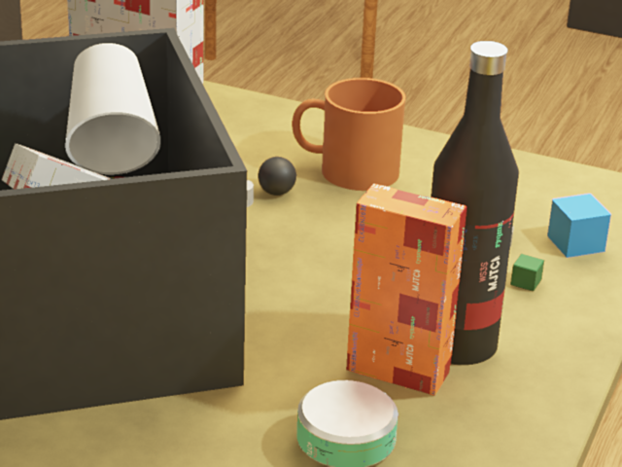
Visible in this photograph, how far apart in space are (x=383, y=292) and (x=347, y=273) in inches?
7.96

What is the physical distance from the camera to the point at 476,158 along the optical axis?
4.224 ft

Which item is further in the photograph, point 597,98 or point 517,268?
point 597,98

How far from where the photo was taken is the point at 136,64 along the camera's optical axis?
140.7 centimetres

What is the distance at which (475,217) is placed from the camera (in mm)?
1305

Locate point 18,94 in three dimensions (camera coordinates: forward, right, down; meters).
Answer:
(1.460, -0.284, -0.135)

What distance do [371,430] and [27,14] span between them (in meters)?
2.81

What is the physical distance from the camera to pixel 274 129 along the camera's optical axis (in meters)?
1.78

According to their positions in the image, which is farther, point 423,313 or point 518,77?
point 518,77

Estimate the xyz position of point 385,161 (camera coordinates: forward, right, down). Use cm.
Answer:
(165.1, 8.2, -7.9)

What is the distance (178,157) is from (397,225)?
30.2cm

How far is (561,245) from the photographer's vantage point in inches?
61.56

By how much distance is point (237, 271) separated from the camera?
50.50 inches

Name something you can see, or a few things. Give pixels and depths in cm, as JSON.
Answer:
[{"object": "cube", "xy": [578, 225], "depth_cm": 153.9}, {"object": "cup", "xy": [110, 92], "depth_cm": 135.1}]

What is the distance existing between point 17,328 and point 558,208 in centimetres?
59.9

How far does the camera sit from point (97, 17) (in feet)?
5.49

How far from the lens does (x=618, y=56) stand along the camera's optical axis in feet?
12.30
